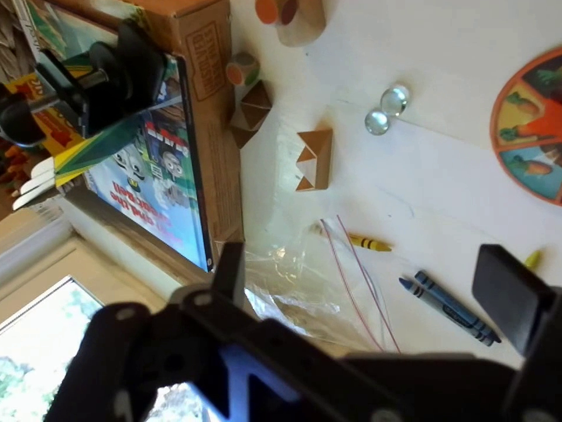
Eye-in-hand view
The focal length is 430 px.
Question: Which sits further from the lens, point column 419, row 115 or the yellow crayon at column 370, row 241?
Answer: the yellow crayon at column 370, row 241

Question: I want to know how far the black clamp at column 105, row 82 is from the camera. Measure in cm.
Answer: 31.3 centimeters

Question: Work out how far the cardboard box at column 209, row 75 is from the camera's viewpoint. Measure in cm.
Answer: 34.5 centimeters

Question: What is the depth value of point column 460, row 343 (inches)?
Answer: 15.4 inches

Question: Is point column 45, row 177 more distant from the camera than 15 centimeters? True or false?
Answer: true

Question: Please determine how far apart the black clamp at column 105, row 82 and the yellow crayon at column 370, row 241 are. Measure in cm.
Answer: 25.1 centimeters

